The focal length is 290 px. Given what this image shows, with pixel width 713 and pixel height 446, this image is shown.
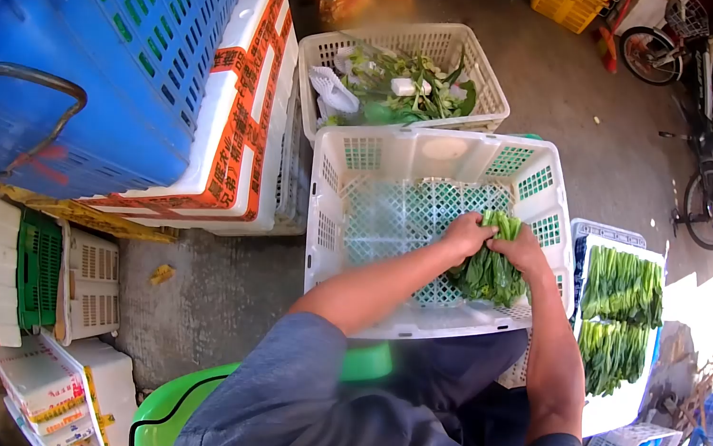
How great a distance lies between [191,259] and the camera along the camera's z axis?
979 millimetres

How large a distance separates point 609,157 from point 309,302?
150.7 cm

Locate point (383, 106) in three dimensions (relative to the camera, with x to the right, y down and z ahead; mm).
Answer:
(72, -330, 779)

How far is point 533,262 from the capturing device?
42.2 cm

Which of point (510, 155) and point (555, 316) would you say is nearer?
point (555, 316)

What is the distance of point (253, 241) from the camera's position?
98.4 centimetres

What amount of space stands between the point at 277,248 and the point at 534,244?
786mm

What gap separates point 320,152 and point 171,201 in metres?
0.27

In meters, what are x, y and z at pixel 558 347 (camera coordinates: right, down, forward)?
(0.291, 0.190, 0.325)

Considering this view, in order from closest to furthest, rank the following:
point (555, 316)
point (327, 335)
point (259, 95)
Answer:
point (327, 335) < point (555, 316) < point (259, 95)

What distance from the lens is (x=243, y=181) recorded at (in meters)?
0.49

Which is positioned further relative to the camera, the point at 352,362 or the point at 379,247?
the point at 379,247

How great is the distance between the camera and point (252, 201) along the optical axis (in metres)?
0.54

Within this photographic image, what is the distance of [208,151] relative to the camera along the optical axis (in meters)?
0.38

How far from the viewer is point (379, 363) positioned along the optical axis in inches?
17.40

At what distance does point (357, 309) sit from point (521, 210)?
46.0 centimetres

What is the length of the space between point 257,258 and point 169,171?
0.68 meters

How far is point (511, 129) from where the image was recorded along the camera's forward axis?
1.10 m

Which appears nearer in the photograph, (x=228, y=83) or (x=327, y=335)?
(x=327, y=335)

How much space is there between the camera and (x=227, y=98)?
399mm

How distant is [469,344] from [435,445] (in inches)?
10.45

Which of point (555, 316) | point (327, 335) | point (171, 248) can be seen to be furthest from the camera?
point (171, 248)

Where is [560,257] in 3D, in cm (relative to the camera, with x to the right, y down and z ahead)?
(38.2, 7.1, 45.0)
